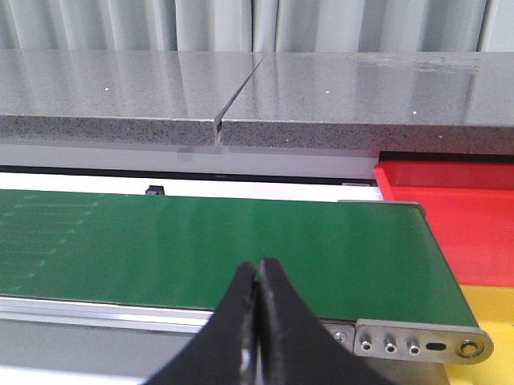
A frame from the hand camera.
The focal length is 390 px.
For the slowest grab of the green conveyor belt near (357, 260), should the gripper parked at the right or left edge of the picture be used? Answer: left
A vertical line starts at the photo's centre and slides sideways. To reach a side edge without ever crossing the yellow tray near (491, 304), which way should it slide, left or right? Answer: left
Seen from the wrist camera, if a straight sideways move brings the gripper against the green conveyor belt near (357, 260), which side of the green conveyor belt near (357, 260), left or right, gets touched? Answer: left
